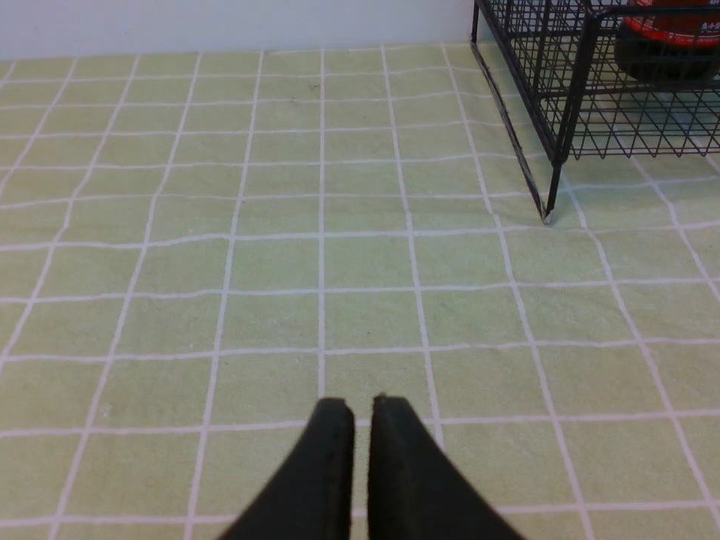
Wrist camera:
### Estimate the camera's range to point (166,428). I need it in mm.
277

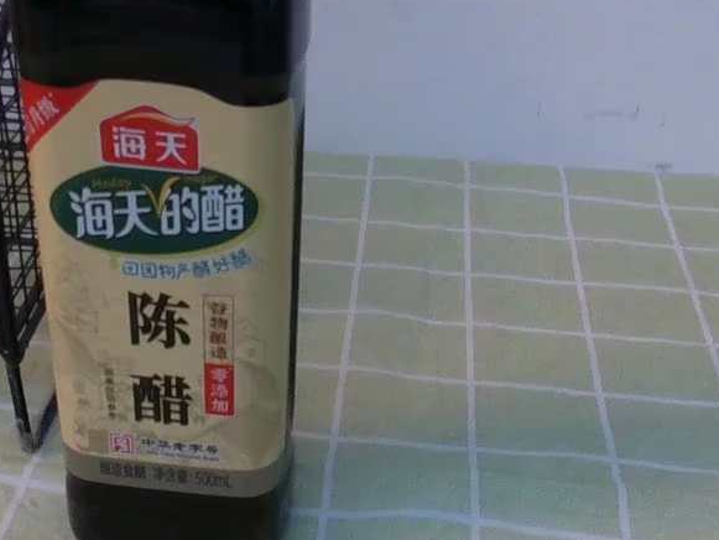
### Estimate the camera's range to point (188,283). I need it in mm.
276

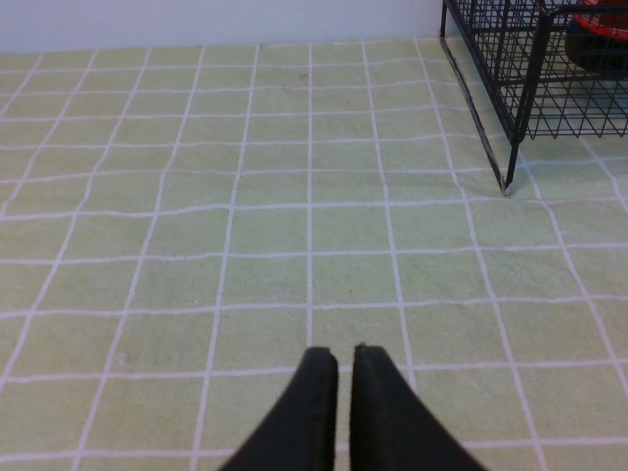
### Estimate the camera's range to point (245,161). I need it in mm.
410

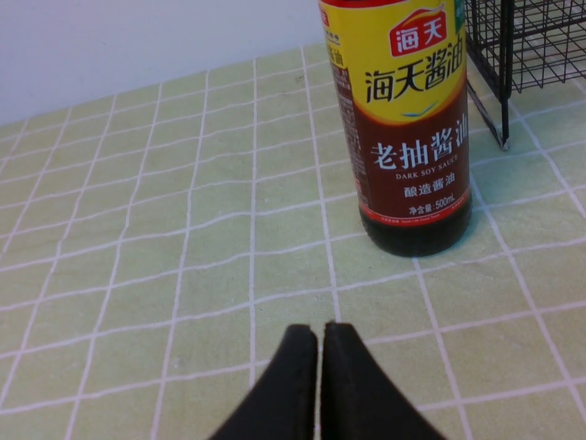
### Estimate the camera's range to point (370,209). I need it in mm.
308

